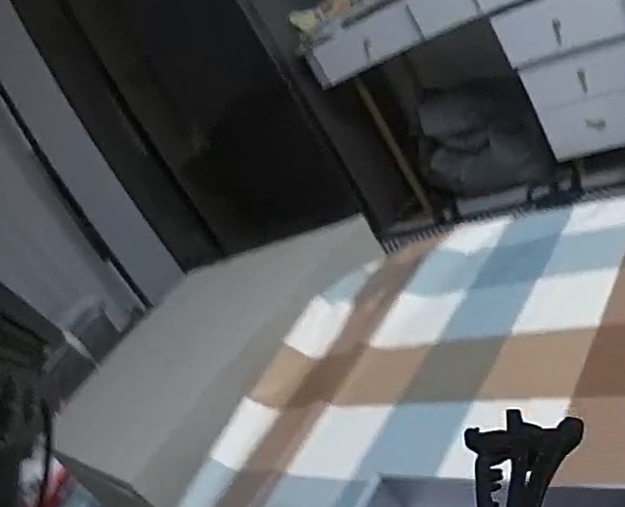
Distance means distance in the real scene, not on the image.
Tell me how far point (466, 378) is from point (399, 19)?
4.849 ft

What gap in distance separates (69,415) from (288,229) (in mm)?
1702

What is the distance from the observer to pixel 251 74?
2.012 metres

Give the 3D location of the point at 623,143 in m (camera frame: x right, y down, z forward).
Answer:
(0.815, -0.337, 1.454)

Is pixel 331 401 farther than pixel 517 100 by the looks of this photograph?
No

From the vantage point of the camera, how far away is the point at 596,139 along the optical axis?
150.2 centimetres

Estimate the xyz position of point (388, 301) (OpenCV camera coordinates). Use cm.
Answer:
(6.6, 4.2, 51.4)

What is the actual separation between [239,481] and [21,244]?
10.477ft

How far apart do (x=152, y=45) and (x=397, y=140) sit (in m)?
1.055

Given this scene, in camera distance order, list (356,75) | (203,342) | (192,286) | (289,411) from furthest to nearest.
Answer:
1. (356,75)
2. (192,286)
3. (203,342)
4. (289,411)

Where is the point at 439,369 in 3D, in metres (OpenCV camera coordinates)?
(0.086, 0.079, 0.388)

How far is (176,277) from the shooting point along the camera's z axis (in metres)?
3.144

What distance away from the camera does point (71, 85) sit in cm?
270.5

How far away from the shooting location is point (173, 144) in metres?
2.519

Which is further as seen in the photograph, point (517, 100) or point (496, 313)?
point (517, 100)

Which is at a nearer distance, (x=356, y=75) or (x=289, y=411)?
(x=289, y=411)

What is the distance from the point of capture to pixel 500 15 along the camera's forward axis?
145.9cm

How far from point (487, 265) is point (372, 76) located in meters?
1.692

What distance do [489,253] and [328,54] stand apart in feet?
4.907

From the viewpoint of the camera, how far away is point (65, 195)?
3.201 meters

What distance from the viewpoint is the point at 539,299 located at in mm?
391

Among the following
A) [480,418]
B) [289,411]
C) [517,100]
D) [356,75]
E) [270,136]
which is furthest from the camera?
[270,136]

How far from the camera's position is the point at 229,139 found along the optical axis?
227.9 centimetres
